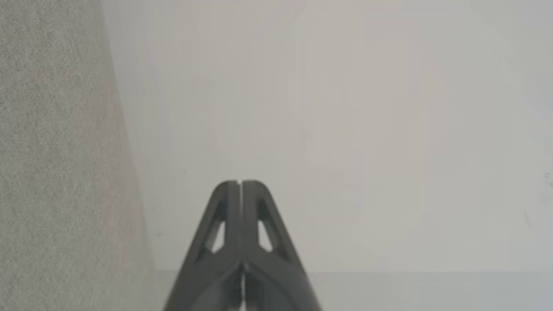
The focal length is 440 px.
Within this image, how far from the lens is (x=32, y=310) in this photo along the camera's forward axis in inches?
9.58

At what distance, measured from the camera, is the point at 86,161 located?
320mm

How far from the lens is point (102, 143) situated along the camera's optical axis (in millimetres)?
353

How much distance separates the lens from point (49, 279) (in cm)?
26.0

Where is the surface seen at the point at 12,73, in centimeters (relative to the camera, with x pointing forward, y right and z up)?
(22.3, -14.1, 4.4)

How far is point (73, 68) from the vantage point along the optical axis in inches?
11.81

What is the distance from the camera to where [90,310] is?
12.52 inches

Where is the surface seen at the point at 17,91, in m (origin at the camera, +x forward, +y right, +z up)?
(0.228, -0.141, 0.035)

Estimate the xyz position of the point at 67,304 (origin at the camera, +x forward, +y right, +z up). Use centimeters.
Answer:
(28.4, -13.5, -9.6)

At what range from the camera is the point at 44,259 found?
0.256 meters

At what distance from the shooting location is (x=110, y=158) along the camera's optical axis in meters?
0.370

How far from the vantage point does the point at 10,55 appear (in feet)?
0.728
